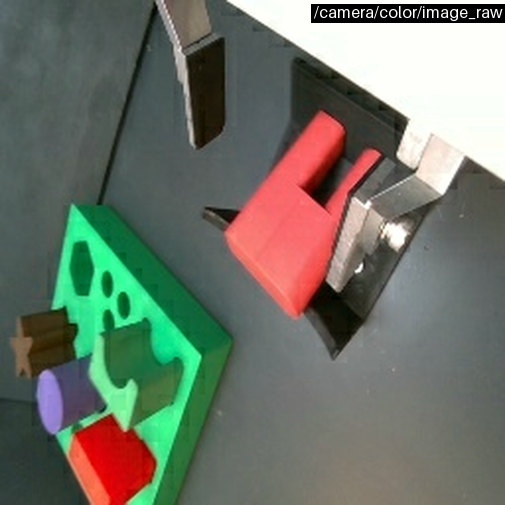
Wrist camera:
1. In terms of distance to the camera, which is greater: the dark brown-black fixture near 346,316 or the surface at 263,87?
surface at 263,87
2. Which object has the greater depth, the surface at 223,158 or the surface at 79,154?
surface at 79,154
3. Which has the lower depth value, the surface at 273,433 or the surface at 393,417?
surface at 393,417
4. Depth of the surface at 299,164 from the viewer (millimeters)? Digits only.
214
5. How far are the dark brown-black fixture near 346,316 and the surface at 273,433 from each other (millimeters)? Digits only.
124
